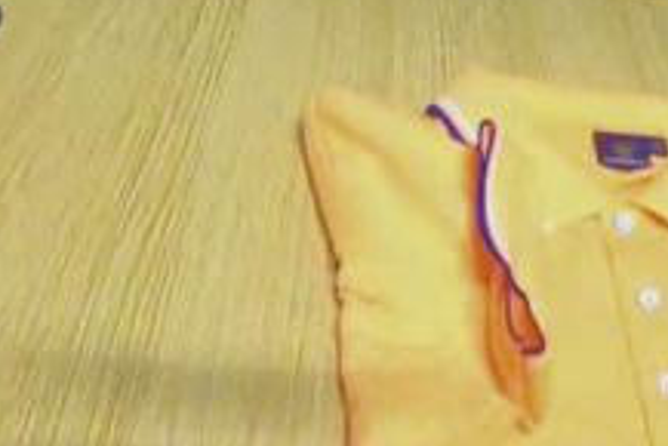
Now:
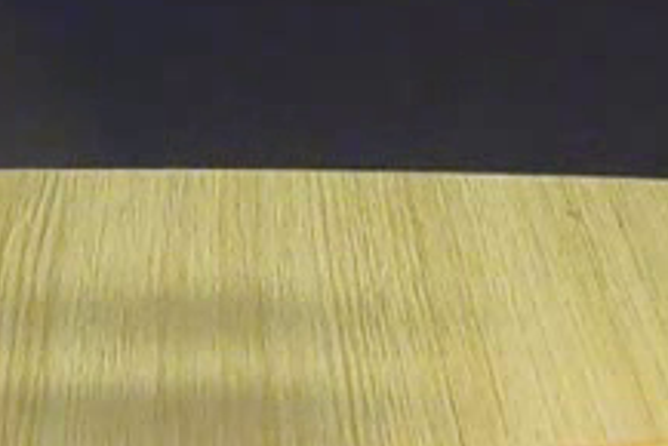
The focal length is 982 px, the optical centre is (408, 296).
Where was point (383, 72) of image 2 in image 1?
out of view
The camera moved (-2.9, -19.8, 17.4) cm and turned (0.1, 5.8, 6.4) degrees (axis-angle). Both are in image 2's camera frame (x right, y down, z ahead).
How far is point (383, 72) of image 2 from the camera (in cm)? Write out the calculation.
In image 1: out of view, so can't triangulate
Estimated depth: about 40.3 cm
